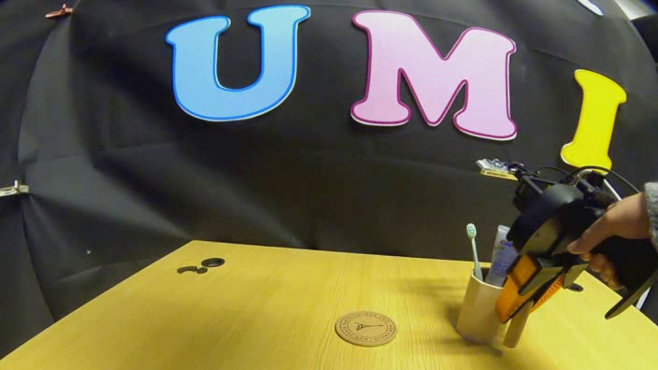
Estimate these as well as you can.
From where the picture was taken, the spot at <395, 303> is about 18.4in away.
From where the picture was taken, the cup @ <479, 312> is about 13.4in away.
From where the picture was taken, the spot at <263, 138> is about 24.9in away.
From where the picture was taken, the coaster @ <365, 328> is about 15.1in away.
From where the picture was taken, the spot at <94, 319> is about 12.9in away.
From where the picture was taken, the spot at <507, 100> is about 22.1in away.
